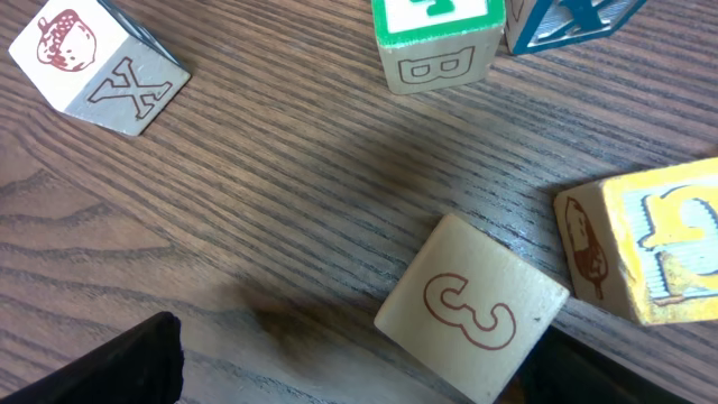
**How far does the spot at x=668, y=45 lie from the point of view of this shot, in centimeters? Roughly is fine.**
10

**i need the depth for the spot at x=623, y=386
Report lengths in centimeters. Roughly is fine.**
6

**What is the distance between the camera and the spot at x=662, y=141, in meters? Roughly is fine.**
0.10

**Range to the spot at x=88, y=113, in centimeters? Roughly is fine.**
11

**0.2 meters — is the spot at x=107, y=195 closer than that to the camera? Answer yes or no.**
yes

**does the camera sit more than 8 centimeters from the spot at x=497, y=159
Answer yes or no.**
yes

